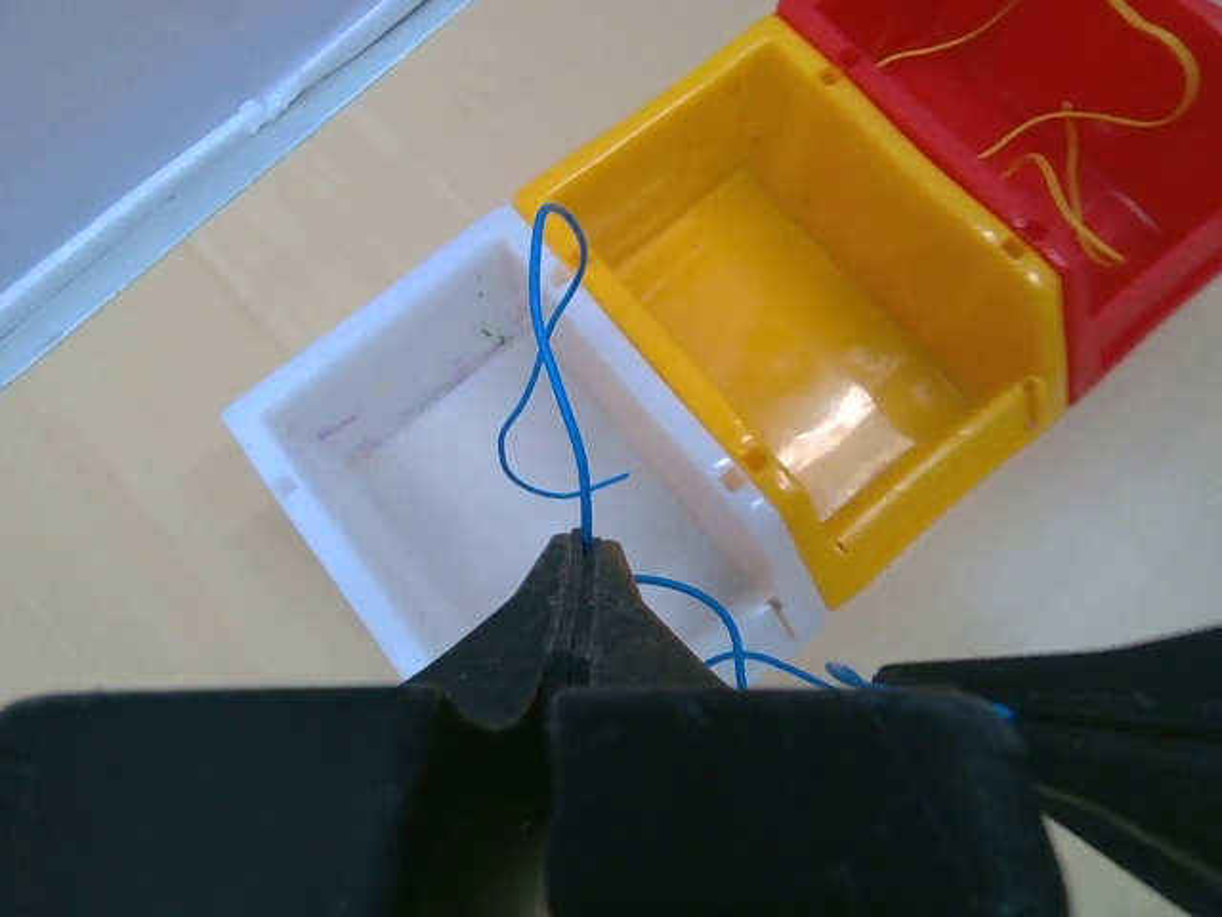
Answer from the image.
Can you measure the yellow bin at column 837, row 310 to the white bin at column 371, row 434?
7.8 in
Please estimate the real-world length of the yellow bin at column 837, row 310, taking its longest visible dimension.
6.9 in
